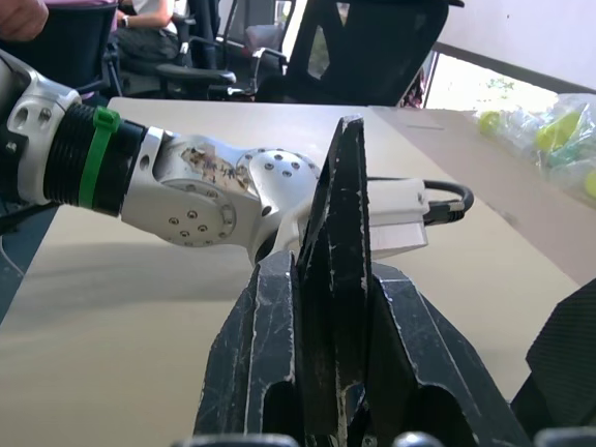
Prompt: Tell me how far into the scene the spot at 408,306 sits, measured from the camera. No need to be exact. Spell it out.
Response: seven centimetres

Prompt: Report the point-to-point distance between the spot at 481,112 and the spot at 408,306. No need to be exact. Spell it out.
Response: sixty-five centimetres

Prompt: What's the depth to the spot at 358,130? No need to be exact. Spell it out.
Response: eight centimetres

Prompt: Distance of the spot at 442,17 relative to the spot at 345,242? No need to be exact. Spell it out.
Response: one hundred eighteen centimetres

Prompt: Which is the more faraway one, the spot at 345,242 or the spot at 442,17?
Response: the spot at 442,17

